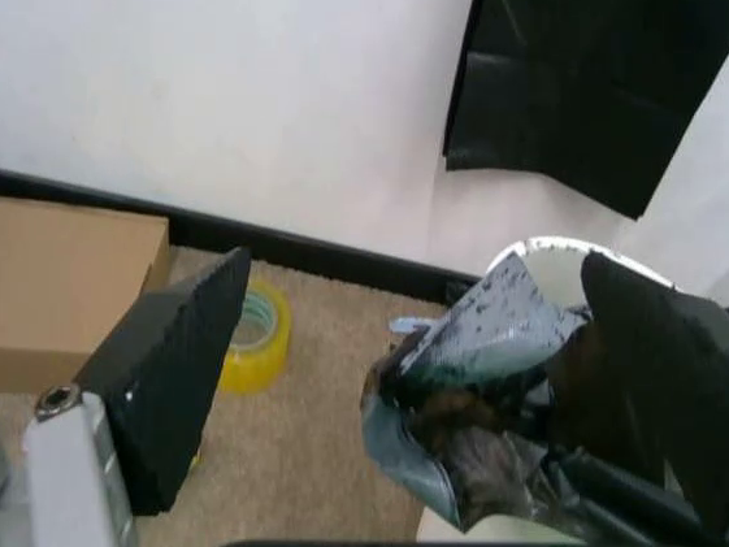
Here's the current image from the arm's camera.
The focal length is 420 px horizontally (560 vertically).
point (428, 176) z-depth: 61.0cm
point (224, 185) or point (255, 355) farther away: Point (224, 185)
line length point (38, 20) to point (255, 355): 40.6cm
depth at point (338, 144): 59.0cm
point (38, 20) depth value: 52.1cm
